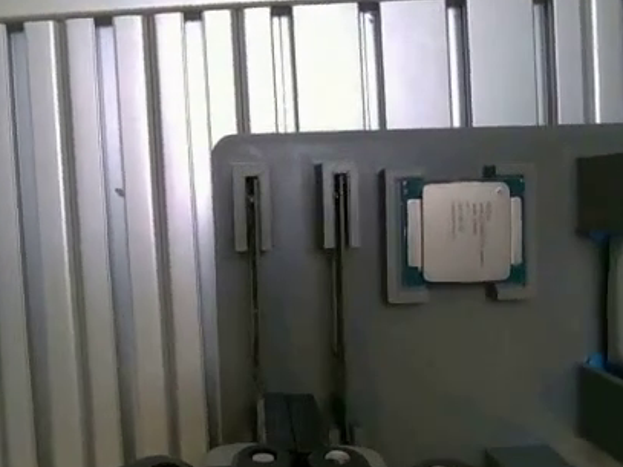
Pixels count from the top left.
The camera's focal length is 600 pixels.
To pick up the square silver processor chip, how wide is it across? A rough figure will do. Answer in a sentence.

It's about 5 cm across.

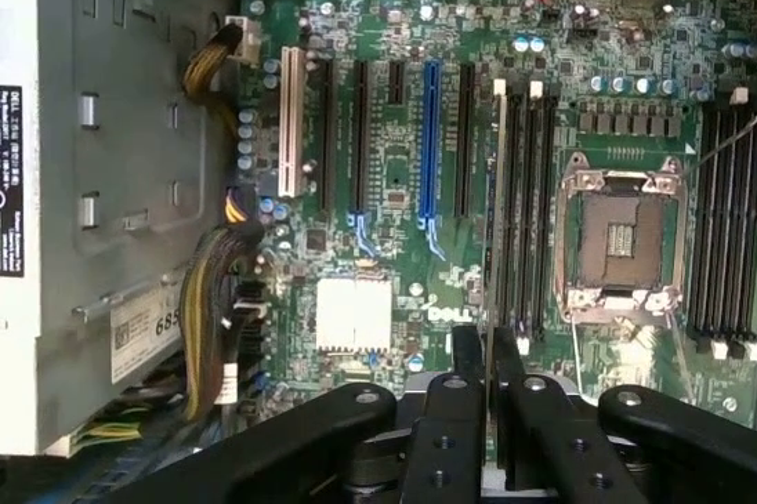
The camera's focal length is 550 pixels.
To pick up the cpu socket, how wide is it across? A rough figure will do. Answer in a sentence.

It's about 8 cm across.

